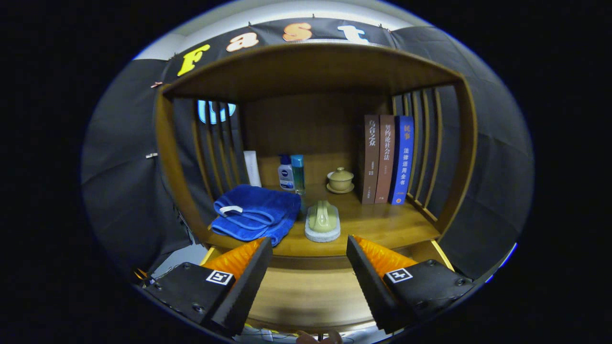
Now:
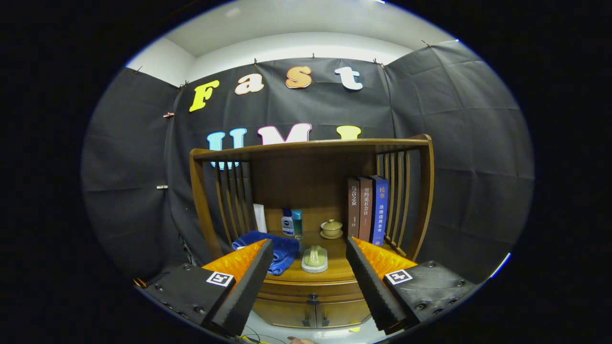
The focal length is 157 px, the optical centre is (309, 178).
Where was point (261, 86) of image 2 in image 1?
[255, 41]
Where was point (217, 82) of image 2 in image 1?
[207, 46]
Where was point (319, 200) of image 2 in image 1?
[324, 146]
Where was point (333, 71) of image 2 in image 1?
[336, 28]
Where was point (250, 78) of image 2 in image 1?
[243, 36]
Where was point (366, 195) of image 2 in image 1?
[388, 133]
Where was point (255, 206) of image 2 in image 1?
[246, 154]
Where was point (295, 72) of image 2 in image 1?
[294, 28]
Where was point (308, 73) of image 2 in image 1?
[307, 29]
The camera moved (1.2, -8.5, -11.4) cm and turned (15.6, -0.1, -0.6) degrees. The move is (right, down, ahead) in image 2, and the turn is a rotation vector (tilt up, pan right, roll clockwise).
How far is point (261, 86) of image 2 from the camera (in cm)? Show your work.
Same point in image 1: (255, 41)
Lens distortion: too large to triangulate
Depth ≈ 97.9 cm
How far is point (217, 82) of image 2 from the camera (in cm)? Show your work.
Same point in image 1: (207, 46)
Lens distortion: too large to triangulate
Depth ≈ 92.9 cm
